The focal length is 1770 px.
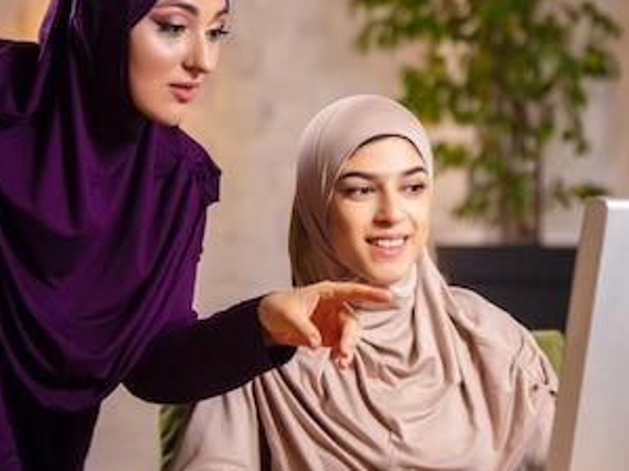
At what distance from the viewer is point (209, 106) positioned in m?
5.34

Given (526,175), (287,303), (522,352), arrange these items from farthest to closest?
(526,175) → (522,352) → (287,303)

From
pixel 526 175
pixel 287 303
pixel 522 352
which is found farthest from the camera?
pixel 526 175

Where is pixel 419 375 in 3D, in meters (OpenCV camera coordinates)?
(0.13, 0.18, 2.23)

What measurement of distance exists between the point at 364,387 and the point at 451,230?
3.35 meters

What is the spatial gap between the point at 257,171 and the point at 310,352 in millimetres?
3186

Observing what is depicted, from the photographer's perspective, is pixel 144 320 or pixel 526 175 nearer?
pixel 144 320

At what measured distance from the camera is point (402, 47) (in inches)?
215

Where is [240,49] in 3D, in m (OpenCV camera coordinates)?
(-0.22, -0.56, 5.36)

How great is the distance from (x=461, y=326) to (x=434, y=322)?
4 cm

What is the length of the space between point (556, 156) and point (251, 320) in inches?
134

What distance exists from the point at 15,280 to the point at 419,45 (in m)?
3.53

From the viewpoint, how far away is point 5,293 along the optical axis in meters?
2.07

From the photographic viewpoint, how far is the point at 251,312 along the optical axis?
1.98 meters

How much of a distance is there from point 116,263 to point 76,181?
0.12 m

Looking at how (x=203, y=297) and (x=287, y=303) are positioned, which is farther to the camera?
(x=203, y=297)

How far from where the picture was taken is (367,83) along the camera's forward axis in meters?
5.48

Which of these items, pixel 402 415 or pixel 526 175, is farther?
pixel 526 175

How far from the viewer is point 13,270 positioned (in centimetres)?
206

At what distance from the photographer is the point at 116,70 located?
203 cm

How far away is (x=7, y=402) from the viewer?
215cm

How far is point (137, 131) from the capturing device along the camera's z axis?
2.12 metres

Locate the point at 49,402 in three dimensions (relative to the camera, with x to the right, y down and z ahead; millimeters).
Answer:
(-321, 203, 2148)
